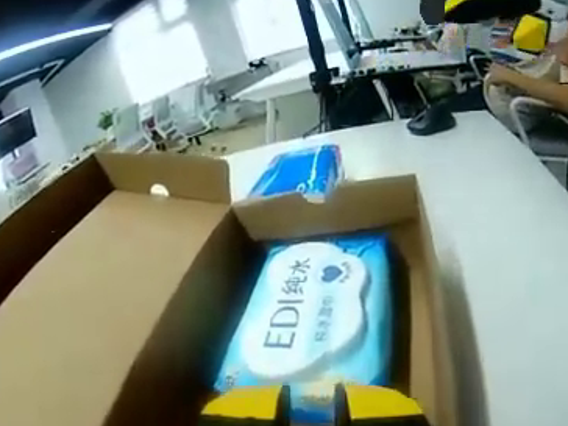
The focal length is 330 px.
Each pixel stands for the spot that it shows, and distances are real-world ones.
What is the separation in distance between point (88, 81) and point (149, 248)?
19.403ft

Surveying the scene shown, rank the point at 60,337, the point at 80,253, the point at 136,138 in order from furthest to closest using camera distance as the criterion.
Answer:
the point at 136,138 → the point at 80,253 → the point at 60,337

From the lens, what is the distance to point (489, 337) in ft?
0.604

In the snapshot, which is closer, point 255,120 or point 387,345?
point 387,345

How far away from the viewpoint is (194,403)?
7.06 inches

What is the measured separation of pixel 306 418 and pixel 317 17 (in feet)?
2.629

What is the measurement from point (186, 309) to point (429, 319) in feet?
0.565

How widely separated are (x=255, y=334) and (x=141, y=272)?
0.294 feet

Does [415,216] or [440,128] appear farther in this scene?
[440,128]

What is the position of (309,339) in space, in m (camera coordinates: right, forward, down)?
(0.014, 0.173, 0.070)

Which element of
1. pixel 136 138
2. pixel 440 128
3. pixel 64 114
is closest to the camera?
pixel 440 128

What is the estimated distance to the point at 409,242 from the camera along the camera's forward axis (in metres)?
0.250

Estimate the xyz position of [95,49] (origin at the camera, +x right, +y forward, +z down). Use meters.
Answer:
(-3.145, 4.312, -2.775)

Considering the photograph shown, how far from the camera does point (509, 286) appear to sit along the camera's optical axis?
0.212 metres

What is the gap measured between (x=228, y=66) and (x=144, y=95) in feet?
4.787

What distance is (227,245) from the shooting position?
259 mm

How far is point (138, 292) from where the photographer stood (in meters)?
0.193

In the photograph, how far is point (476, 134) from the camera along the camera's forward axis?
46.9 cm

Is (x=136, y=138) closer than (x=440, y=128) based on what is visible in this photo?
No

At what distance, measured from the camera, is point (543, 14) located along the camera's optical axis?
182mm

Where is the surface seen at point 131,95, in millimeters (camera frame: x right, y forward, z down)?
(-2429, 4602, -1893)

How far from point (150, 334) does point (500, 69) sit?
1289 millimetres

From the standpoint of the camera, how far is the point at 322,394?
154 mm
